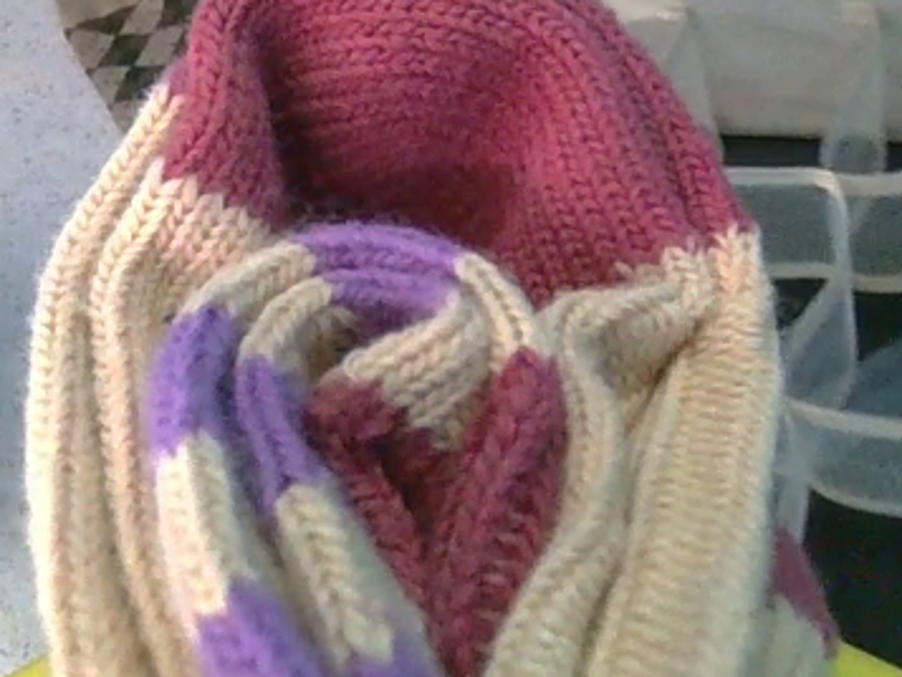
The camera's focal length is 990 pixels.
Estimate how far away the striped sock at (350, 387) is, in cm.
6.9
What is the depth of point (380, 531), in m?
0.068
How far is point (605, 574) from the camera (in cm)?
6.6
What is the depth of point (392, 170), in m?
0.091
